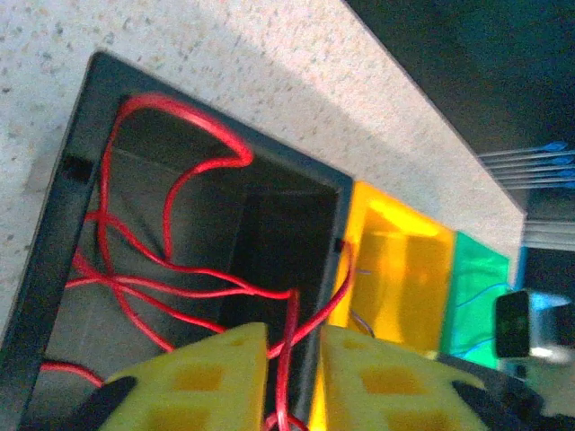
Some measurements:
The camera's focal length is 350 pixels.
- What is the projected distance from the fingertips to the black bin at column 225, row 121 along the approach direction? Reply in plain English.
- Ignoring sideways offset, the black bin at column 225, row 121 is ahead of the fingertips along the gripper's axis by 6.3 centimeters.
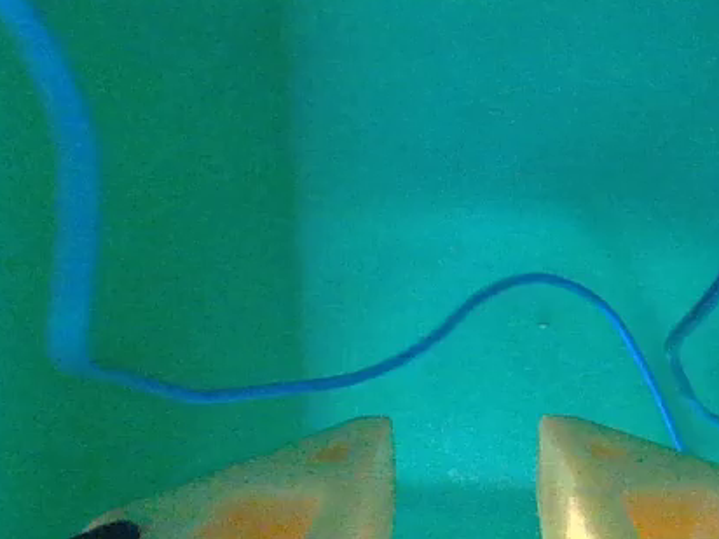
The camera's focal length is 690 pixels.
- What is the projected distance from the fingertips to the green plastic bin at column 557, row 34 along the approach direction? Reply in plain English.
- Ignoring sideways offset, the green plastic bin at column 557, row 34 is ahead of the fingertips along the gripper's axis by 5.7 centimeters.
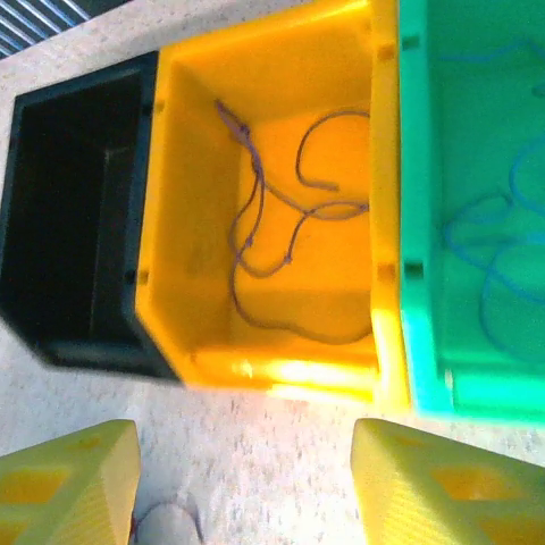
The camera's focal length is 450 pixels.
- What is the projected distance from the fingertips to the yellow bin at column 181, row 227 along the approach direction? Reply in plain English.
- Ignoring sideways offset, the yellow bin at column 181, row 227 is ahead of the fingertips along the gripper's axis by 15.3 centimeters.
